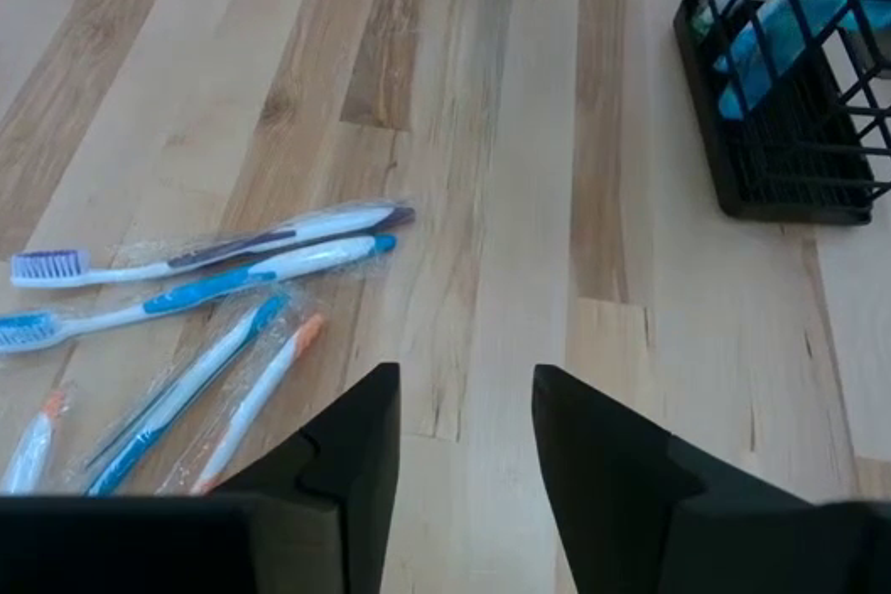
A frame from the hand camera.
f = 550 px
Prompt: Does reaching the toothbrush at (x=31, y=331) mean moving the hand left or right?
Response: left

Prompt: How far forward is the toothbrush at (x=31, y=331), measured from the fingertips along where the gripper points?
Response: 11.4 cm

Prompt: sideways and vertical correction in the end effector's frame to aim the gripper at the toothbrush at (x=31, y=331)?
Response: 17.4 cm left; 4.1 cm down

